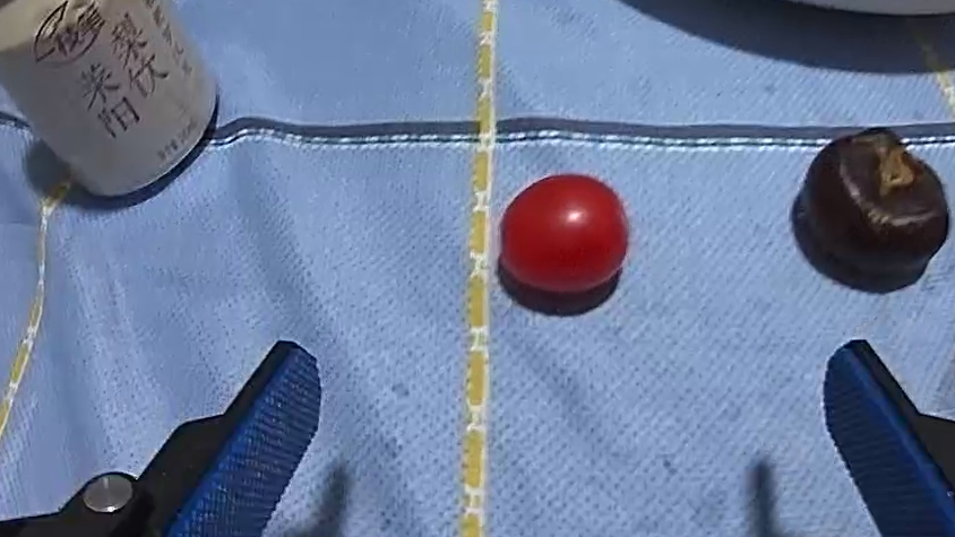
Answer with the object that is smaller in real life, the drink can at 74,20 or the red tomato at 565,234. The red tomato.
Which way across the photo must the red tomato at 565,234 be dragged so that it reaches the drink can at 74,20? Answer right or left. Left.
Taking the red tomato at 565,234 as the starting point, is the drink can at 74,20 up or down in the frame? Up.
